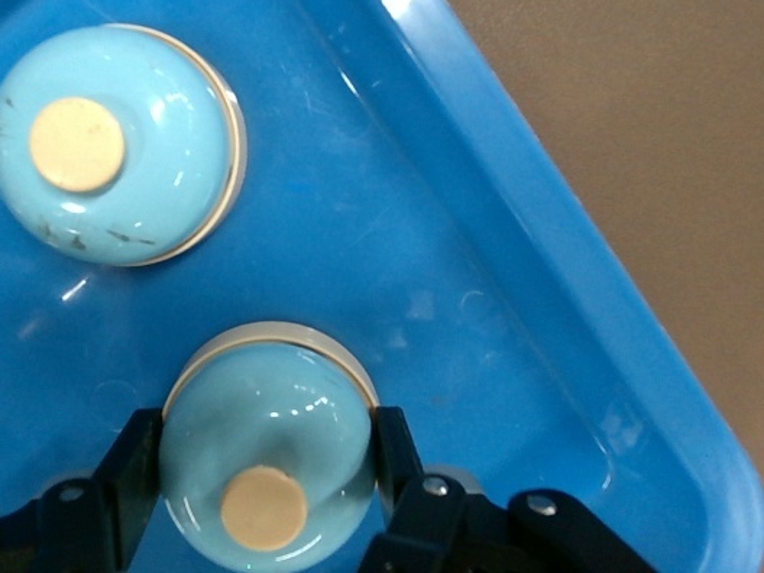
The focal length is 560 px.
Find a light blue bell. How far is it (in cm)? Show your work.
Position in the image: (265, 437)
Endpoints: (159, 445), (369, 449)
Apparent size = √((369 - 159)² + (449 - 445)²) = 210 px
Physical size ≈ 5.0 cm
Depth = focal length · physical size / apparent size = 560 · 5.0 / 210 = 13.3 cm
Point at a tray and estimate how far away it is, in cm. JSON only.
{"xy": [534, 269], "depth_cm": 13.7}
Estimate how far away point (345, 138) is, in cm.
15.9
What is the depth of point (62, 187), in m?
0.119
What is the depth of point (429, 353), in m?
0.166
